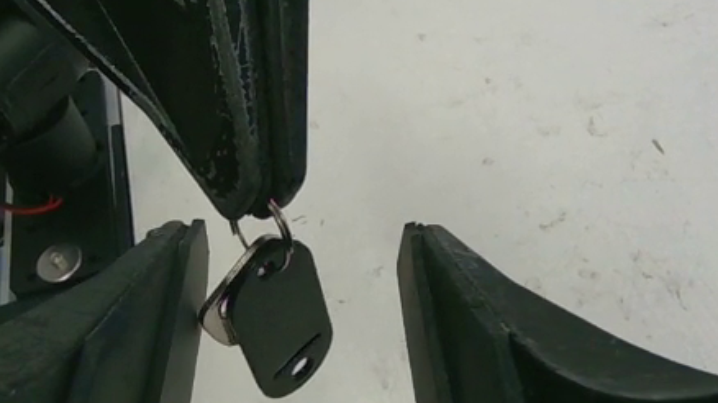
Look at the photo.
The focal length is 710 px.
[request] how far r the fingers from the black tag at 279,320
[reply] 1.7 cm
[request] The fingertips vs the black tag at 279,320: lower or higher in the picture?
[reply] higher
